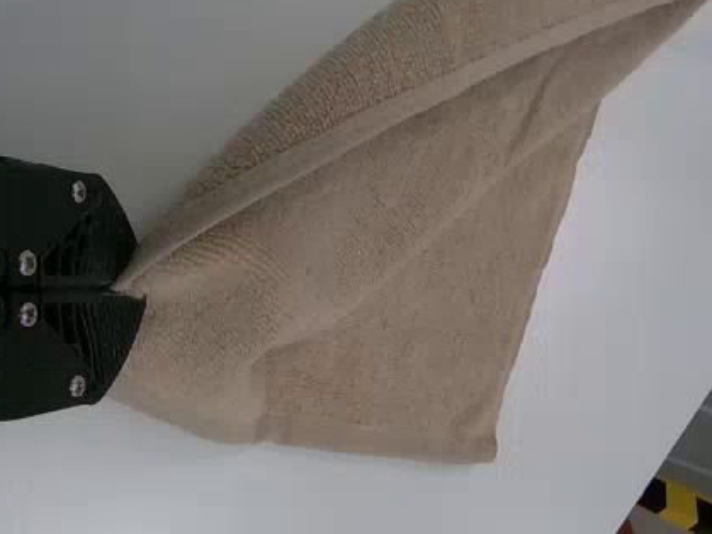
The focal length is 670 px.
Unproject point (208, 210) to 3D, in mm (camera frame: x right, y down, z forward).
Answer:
(-58, -22, 266)

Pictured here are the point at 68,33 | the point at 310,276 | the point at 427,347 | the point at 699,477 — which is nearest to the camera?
the point at 68,33

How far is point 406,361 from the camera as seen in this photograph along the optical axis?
0.370 meters

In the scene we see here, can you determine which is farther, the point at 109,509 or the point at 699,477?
the point at 699,477

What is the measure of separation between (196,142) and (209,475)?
5.82 inches

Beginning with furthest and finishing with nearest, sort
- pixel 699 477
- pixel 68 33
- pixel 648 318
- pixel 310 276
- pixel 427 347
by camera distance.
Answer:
1. pixel 699 477
2. pixel 648 318
3. pixel 427 347
4. pixel 310 276
5. pixel 68 33

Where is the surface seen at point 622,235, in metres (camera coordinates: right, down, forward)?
(0.191, -0.022, 0.477)

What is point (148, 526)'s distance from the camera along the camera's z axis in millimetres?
286

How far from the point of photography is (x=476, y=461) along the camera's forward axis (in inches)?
16.43

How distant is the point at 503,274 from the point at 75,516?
261 mm

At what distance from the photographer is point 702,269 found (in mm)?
566

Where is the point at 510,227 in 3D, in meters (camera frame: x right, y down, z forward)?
(0.092, -0.024, 0.398)

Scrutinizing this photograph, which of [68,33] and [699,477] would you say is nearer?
[68,33]

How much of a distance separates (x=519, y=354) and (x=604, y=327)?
0.316 feet

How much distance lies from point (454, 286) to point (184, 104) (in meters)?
0.180

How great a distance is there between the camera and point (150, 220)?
0.280 metres

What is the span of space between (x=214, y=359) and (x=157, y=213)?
6.7cm

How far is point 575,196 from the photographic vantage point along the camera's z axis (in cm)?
43.2

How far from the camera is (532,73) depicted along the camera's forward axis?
1.245 feet

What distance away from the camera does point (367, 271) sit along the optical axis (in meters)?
0.333

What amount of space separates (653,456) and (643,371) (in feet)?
0.306

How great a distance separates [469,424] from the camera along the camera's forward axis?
0.407 meters

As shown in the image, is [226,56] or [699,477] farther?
[699,477]
